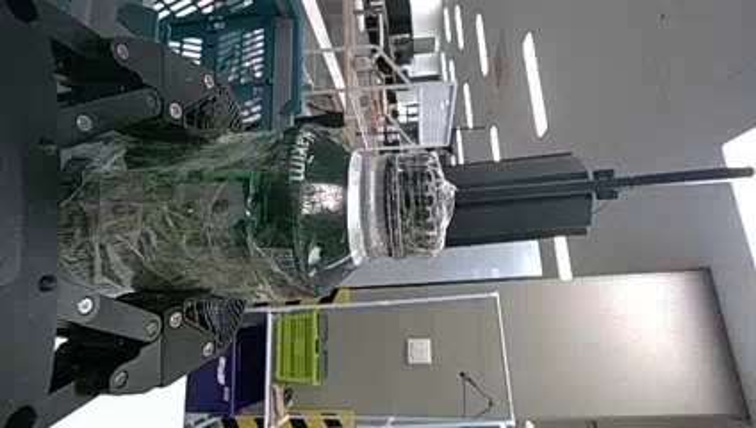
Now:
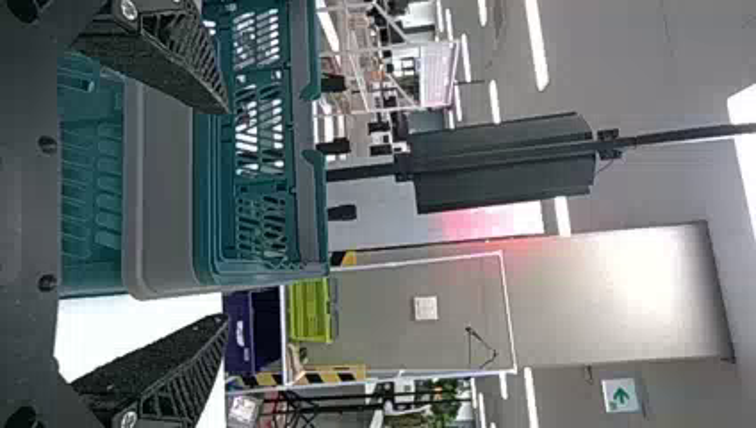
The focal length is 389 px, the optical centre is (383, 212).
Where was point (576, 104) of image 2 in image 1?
[574, 147]
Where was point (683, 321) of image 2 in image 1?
[692, 374]
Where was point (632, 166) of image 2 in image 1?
[631, 207]
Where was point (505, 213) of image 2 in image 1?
[504, 252]
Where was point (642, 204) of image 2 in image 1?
[643, 249]
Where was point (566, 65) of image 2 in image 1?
[564, 112]
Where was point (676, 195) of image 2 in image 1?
[677, 241]
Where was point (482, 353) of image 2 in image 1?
[477, 402]
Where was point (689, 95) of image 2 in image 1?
[684, 142]
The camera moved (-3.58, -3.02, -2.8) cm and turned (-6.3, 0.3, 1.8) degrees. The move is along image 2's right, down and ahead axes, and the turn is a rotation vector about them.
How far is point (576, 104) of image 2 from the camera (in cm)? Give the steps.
In image 1: (574, 147)
Lens distortion: small
With the camera's turn undone = (574, 147) rotated by (6.3, -0.3, -1.8) degrees = (574, 96)
Parallax in y = 96 - 104 = -8 px, too small to triangulate
Estimated depth ≈ 351.7 cm
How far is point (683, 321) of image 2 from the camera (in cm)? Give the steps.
In image 1: (692, 374)
Lens distortion: small
With the camera's turn undone = (692, 374) rotated by (6.3, -0.3, -1.8) degrees = (681, 316)
Parallax in y = 316 - 321 = -5 px, too small to triangulate
Estimated depth ≈ 198.9 cm
